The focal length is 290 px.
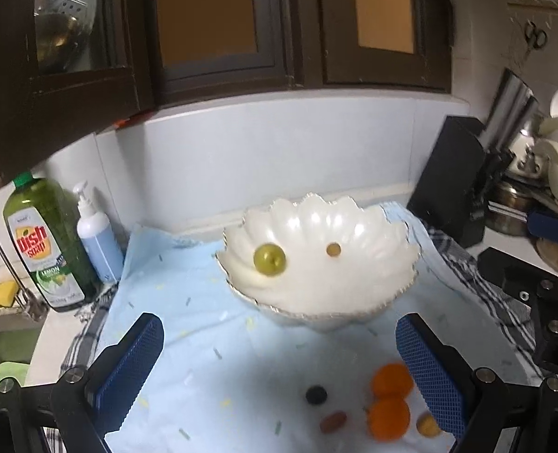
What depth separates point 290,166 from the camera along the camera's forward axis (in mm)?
496

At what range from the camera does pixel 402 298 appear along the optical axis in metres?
0.37

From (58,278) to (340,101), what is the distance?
55.4 cm

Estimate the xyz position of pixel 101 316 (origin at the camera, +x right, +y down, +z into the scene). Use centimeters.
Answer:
(-27.0, 13.6, 35.8)

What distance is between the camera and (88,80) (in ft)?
0.76

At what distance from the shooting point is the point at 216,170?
1.517 ft

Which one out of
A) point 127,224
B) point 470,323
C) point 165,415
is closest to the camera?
point 165,415

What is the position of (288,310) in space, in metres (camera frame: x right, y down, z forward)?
(0.013, 0.110, 0.362)

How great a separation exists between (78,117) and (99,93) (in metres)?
0.06

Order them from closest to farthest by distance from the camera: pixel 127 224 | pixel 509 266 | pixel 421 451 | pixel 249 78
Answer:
1. pixel 509 266
2. pixel 421 451
3. pixel 127 224
4. pixel 249 78

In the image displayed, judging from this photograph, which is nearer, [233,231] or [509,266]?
[509,266]

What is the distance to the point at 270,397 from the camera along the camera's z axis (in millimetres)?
263

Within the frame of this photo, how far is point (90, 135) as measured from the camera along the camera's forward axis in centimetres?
36.7

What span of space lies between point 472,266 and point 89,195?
2.205ft

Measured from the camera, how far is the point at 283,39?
49.4cm

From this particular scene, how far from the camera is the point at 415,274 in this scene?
31.3 centimetres

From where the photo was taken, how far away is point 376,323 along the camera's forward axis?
13.18 inches

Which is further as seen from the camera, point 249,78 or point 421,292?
point 249,78

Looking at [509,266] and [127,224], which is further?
[127,224]

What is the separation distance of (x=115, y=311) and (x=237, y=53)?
20.72 inches

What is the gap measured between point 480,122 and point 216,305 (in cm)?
54.5

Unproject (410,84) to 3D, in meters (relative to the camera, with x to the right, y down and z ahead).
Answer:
(0.295, -0.321, 0.534)

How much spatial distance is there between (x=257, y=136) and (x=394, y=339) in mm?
365
